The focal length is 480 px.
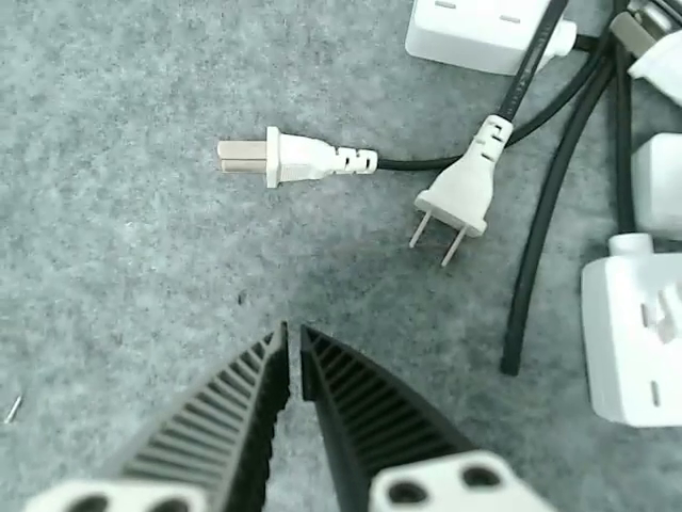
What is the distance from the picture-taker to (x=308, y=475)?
15.6cm

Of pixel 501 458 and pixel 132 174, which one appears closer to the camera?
pixel 501 458

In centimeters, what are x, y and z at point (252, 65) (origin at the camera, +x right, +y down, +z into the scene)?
(-3.4, -7.2, 18.3)

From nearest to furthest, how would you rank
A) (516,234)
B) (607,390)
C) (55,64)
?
(607,390), (516,234), (55,64)

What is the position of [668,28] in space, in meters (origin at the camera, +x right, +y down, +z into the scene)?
(0.104, -0.072, 0.152)

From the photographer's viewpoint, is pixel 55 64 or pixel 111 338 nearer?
pixel 111 338

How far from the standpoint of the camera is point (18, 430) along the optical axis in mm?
165

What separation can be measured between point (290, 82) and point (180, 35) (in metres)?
0.048

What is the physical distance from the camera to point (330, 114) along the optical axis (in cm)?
17.7

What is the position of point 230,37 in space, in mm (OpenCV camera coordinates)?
(-42, -84, 186)

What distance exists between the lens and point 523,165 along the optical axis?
169mm

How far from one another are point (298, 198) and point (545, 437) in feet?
0.373

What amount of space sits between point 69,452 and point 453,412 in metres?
0.129

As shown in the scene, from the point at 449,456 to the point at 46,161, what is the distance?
0.178 metres

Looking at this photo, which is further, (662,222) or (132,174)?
(132,174)

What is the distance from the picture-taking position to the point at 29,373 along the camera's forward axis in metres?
0.168

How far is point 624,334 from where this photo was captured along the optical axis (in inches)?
5.55

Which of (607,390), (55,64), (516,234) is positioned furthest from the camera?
(55,64)

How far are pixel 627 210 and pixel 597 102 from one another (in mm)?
40

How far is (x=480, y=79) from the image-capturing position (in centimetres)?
17.5

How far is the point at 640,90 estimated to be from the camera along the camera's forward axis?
17.1 centimetres

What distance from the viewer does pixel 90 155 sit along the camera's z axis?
0.181 metres

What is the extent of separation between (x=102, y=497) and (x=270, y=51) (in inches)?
6.30
